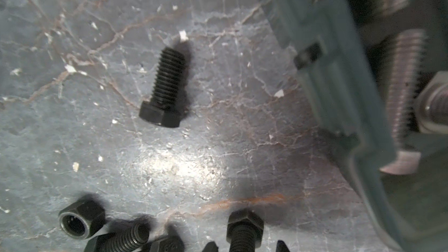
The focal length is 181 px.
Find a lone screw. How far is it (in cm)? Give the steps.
Pixel: (164, 86)
Opposite edges: (157, 125), (176, 51)
Apparent size = √((176 − 157)² + (125 − 51)²) = 76 px
Actual size ≈ 3.2 cm
Depth = focal length × actual size ÷ apparent size = 181 × 3.2 ÷ 76 = 7.6 cm
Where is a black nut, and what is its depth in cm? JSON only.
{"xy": [80, 219], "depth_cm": 11.0}
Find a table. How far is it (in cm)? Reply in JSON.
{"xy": [188, 164], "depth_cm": 10.6}
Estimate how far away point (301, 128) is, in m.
0.09
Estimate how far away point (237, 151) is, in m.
0.10
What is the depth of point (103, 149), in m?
0.11
